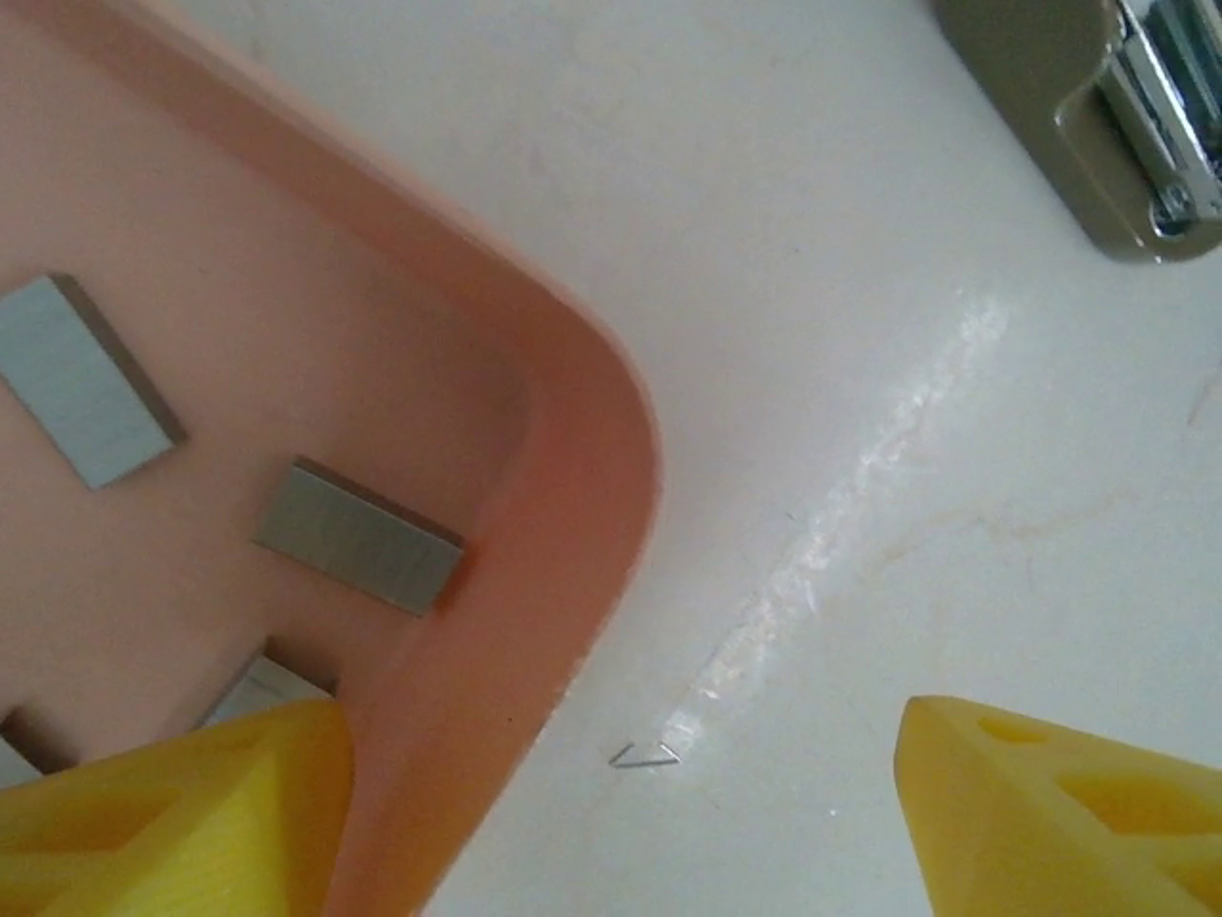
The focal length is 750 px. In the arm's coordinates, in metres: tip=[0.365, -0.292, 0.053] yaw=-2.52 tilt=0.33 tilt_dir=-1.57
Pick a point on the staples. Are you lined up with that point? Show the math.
Staples: at (359, 541)
Where the gripper would land: (586, 634)
Offset right in the image ≈ -0.033 m
Offset up in the image ≈ 0.020 m
Image right, in the arm's axes = (cos(yaw), sin(yaw)) = (cos(-2.52), sin(-2.52)) = (-0.813, -0.582)
Image up, in the arm's axes = (-sin(yaw), cos(yaw)) = (0.582, -0.813)
Move = offset right * image right + offset up * image up = -0.033 * (-0.813, -0.582) + 0.020 * (0.582, -0.813) = (0.038, 0.003) m
Target = tip + move = (0.365, -0.292) + (0.038, 0.003) = (0.403, -0.289) m
Distance to move = sqrt(0.038^2 + 0.003^2) = 0.038 m
Lined up (within 0.02 m)? 0.038 >= 0.02, so no
